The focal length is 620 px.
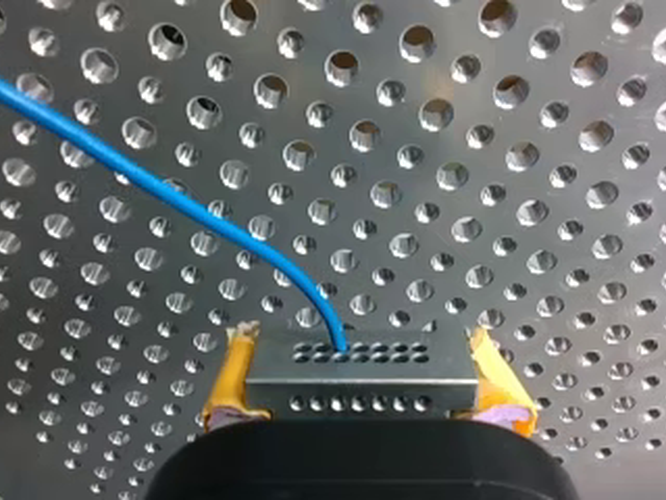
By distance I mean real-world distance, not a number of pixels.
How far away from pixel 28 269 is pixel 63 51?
8.0cm

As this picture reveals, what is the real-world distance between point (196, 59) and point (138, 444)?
174mm

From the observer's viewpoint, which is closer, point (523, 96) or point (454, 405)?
point (454, 405)

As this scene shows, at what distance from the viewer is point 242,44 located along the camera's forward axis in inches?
6.39

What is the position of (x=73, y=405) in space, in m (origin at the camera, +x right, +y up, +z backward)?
(-0.104, -0.062, -0.253)

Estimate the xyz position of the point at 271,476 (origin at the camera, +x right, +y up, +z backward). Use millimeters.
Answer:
(-7, -27, -76)

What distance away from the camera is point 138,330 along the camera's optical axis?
0.23m

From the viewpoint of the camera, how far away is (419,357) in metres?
0.12

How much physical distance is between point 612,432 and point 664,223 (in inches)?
4.08

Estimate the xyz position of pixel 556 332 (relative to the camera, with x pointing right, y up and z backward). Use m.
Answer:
(0.079, -0.029, -0.219)

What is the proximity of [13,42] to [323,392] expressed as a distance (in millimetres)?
125

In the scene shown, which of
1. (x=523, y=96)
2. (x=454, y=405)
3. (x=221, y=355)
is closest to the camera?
(x=454, y=405)

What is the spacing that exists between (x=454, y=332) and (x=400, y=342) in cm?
1.2

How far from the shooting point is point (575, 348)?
224mm

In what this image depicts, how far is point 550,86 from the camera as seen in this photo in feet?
0.54

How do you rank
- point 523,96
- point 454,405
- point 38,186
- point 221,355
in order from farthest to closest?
point 221,355 > point 38,186 > point 523,96 > point 454,405

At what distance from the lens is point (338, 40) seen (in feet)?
0.53

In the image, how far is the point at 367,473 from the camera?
7.6 cm

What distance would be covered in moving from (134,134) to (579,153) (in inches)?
4.97

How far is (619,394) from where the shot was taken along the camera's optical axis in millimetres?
238

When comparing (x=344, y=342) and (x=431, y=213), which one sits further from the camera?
(x=431, y=213)

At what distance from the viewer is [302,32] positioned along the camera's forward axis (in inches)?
6.28

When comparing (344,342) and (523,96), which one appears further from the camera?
(523,96)
